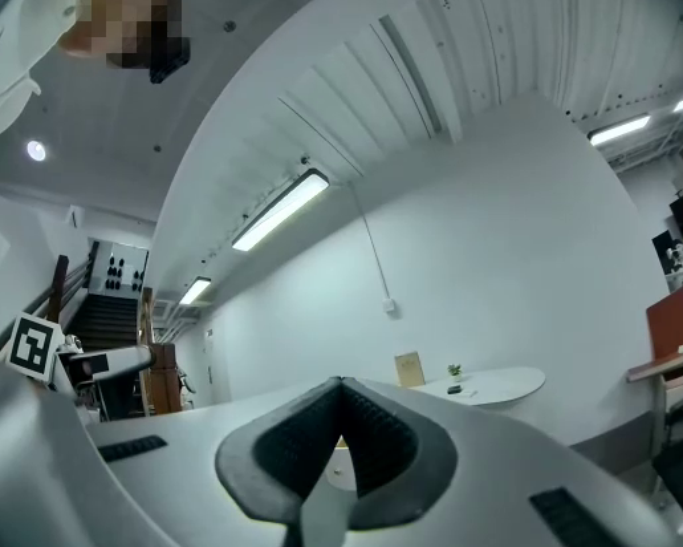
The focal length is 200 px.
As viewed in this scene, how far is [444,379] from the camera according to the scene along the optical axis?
1104 millimetres

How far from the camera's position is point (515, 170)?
106.4 cm

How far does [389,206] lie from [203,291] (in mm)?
3780

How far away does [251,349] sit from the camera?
8.422 ft

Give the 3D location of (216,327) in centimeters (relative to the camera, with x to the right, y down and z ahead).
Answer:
(-239.8, 101.0, 341.1)

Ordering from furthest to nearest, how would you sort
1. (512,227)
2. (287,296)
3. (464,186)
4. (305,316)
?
(287,296), (305,316), (464,186), (512,227)

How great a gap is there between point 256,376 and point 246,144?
2670mm

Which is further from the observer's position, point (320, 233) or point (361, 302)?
point (320, 233)

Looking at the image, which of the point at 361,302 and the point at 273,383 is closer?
the point at 361,302

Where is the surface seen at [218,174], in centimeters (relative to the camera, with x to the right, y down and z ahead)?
(-105.0, -85.0, 147.1)

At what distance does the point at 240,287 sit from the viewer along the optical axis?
2.986m

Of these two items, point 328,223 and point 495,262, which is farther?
point 328,223

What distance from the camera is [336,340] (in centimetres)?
174.3

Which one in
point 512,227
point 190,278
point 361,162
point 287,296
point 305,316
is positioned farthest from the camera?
point 190,278

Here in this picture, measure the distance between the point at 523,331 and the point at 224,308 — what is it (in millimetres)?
3970

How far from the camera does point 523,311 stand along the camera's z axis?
37.43 inches

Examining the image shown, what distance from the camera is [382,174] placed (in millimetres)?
1732

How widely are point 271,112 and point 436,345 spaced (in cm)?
196.3

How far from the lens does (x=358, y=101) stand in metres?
1.177

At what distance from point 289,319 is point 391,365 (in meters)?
1.239

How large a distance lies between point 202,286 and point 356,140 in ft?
8.840

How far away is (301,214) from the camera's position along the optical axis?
2266mm

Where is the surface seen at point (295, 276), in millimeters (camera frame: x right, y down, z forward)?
(-520, 35, 2211)
